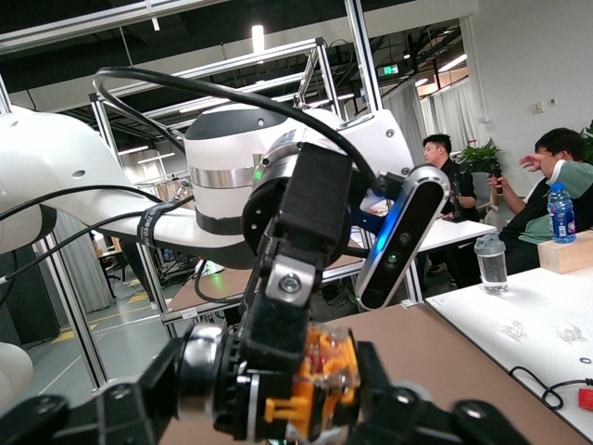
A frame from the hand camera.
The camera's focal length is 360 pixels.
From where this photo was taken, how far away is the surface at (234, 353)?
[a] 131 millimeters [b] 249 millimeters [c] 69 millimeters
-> a
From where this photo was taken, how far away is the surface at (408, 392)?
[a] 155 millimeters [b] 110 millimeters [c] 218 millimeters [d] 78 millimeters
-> b
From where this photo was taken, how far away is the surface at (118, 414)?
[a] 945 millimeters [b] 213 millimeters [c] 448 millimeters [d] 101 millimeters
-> d
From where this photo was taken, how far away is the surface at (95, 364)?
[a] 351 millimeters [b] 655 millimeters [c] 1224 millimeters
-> c
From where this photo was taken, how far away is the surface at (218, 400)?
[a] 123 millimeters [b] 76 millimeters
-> a
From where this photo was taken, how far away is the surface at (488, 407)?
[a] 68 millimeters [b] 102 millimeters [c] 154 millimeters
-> b
